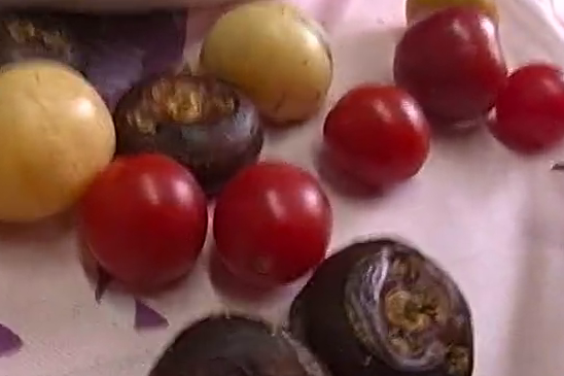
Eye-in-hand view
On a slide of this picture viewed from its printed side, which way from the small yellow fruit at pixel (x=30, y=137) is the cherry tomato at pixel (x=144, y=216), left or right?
Right.
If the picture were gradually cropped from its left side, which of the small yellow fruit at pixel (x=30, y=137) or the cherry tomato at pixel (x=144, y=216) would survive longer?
The cherry tomato.
